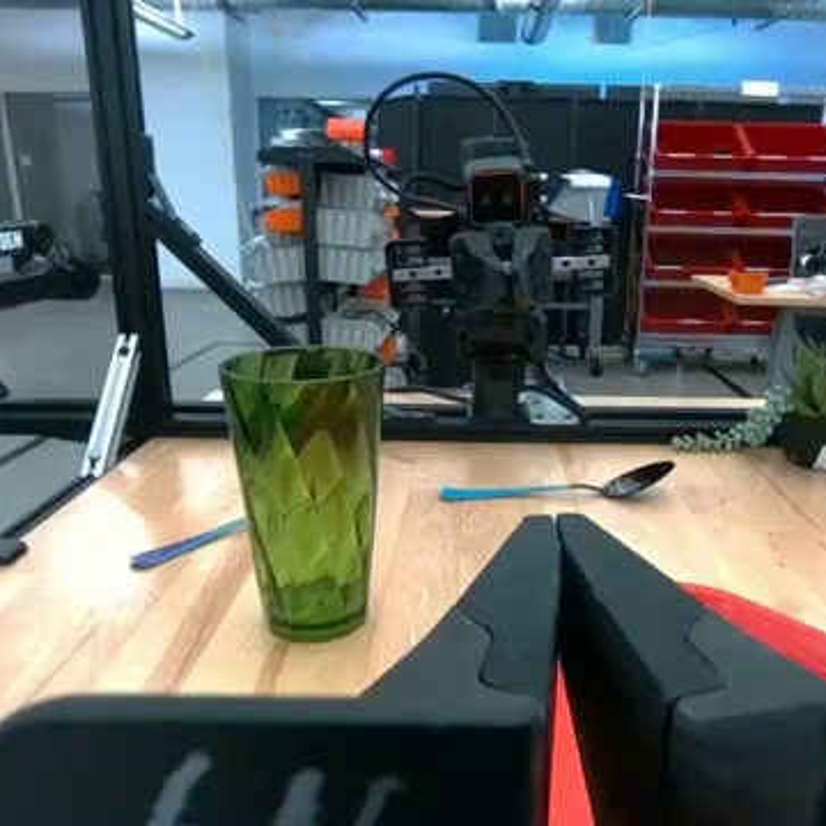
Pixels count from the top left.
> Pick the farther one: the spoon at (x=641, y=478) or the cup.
the spoon
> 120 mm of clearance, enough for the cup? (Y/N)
Y
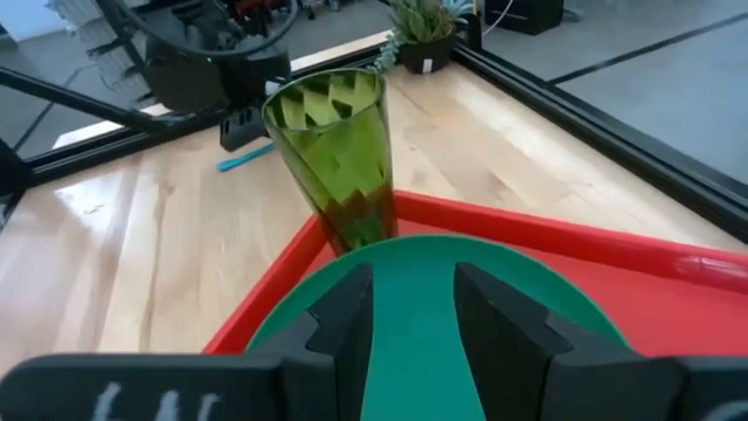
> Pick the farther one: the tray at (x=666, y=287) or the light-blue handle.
the light-blue handle
